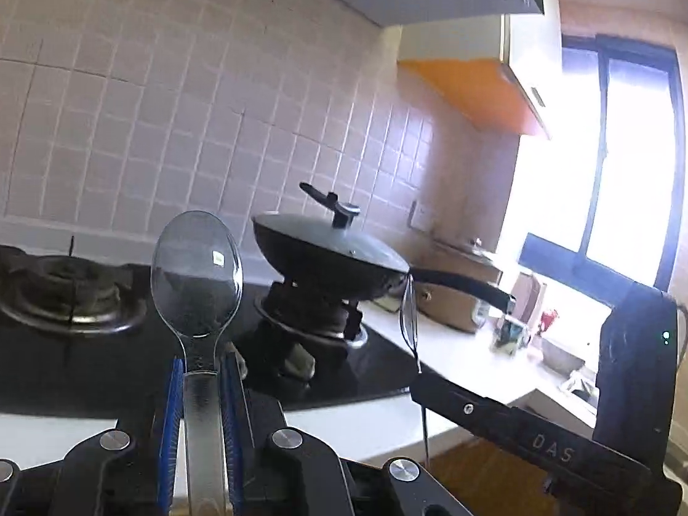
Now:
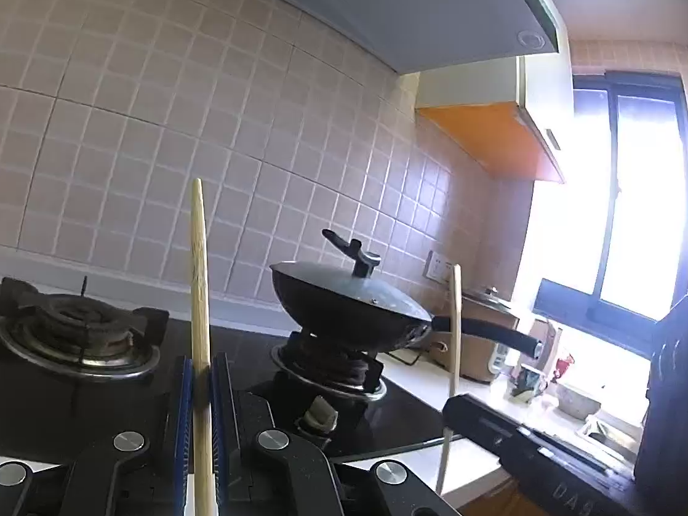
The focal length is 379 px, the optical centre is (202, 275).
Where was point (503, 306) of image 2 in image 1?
[486, 258]
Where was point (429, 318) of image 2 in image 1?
[408, 269]
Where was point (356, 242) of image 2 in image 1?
[332, 196]
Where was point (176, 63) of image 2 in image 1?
[153, 23]
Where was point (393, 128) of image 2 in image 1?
[375, 80]
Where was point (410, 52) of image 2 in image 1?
[392, 6]
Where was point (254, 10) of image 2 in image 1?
out of view
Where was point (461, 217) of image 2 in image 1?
[445, 168]
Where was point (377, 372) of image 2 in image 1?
[357, 320]
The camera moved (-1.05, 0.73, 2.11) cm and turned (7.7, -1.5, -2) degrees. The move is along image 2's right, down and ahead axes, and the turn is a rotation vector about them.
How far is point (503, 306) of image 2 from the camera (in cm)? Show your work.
Same point in image 1: (486, 258)
Lens distortion: too large to triangulate
Depth ≈ 80.9 cm
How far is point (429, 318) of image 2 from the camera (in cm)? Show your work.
Same point in image 1: (408, 269)
Lens distortion: too large to triangulate
Depth ≈ 47.8 cm
